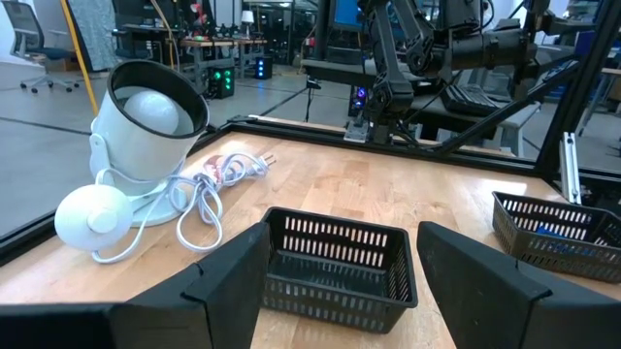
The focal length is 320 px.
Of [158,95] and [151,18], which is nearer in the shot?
[158,95]

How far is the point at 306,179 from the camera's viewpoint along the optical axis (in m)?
0.58

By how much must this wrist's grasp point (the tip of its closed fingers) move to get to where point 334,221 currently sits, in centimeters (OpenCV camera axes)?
(1.2, 2.8, 22.8)

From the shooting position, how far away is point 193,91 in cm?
40.5

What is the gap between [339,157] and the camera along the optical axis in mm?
701

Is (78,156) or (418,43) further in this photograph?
(78,156)

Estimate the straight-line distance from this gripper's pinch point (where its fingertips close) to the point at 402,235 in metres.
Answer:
0.24

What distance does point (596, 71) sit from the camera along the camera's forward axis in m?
0.56

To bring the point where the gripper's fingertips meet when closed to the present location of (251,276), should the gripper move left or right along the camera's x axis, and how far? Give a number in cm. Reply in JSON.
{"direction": "left", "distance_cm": 2.7}

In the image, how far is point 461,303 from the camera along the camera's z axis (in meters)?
0.08

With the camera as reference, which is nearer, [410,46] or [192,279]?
[192,279]

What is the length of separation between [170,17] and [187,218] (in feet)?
13.48

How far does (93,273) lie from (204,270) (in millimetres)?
327

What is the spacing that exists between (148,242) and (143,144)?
0.12 metres

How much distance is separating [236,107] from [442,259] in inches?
133.73

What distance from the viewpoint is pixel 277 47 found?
178.90 inches

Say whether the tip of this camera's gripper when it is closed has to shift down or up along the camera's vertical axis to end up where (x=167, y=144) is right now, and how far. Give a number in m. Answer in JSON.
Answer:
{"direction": "up", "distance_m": 0.055}

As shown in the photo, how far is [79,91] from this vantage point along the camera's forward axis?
4354 millimetres

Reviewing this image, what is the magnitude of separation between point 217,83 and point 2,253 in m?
3.88

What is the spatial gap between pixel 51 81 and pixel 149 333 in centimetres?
543.2

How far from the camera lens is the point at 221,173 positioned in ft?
1.63

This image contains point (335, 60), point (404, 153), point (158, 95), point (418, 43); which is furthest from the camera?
point (335, 60)

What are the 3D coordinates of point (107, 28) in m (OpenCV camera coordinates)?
(-2.439, -1.770, 3.679)

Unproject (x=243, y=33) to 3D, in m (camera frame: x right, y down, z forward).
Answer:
(-0.955, -1.971, 4.260)

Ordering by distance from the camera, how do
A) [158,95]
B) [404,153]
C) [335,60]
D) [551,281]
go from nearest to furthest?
[551,281], [158,95], [404,153], [335,60]

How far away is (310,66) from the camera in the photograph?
1171mm

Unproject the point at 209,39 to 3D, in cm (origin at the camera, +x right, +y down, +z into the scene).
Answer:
(-124.1, -165.5, 372.5)
